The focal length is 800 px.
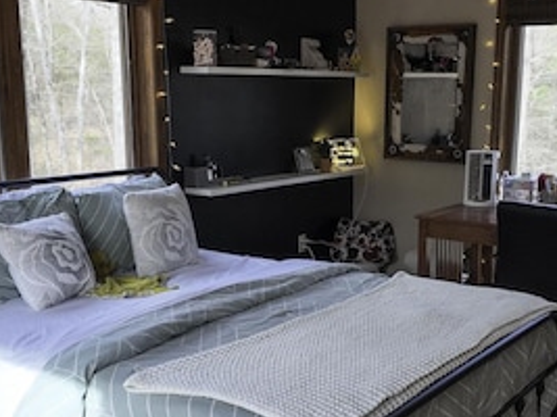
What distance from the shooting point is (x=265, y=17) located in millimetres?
4777

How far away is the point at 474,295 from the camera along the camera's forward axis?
116 inches

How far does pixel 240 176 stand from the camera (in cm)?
470

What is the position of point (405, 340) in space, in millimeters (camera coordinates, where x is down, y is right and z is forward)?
(402, 387, 2410)

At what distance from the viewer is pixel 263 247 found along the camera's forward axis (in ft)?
16.1

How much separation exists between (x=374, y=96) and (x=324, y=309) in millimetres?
2929

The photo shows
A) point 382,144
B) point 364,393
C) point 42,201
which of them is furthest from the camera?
point 382,144

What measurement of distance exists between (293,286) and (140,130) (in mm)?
1509

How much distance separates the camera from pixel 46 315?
2.82 metres

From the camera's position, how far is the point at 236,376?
209cm

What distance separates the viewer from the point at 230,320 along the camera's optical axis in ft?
8.76

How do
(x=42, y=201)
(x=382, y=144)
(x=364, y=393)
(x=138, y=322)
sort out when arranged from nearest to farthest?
1. (x=364, y=393)
2. (x=138, y=322)
3. (x=42, y=201)
4. (x=382, y=144)

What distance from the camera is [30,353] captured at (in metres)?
2.49

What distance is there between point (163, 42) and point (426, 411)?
262cm

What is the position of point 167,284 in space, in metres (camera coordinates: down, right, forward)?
(0.31, -0.44, 3.24)

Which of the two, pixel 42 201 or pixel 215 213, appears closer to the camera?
pixel 42 201

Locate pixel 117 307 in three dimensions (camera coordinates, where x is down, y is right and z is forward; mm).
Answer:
(358, -575, 2904)

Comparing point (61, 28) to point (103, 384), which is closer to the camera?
point (103, 384)

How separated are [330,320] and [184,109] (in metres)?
2.02

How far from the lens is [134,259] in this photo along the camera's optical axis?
3408mm

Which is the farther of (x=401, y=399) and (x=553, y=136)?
(x=553, y=136)

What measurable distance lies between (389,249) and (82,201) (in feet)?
8.04

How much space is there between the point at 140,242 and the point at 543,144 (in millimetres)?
2633
